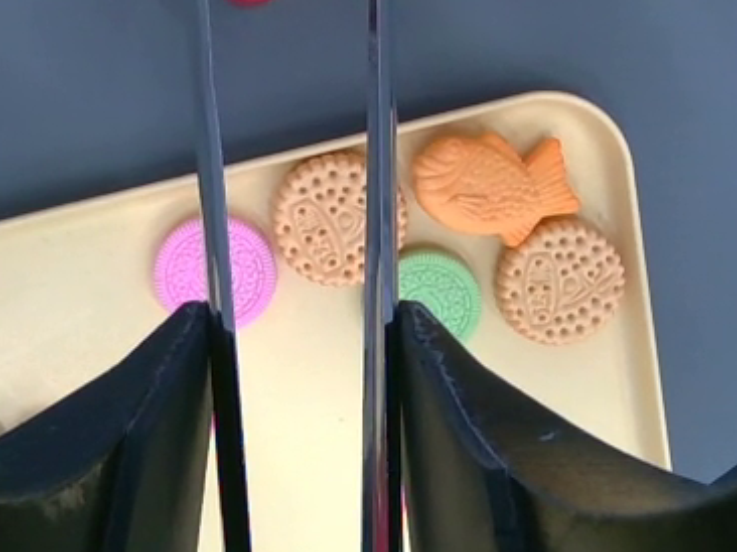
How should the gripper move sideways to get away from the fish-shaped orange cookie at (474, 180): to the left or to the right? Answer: left
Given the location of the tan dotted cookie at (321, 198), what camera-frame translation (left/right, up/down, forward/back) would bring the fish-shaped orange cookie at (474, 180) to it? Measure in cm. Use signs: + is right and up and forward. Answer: -5.4, -0.6, +0.4
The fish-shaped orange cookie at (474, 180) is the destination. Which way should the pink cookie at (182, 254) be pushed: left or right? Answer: right
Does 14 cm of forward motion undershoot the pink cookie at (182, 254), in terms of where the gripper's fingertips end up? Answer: no
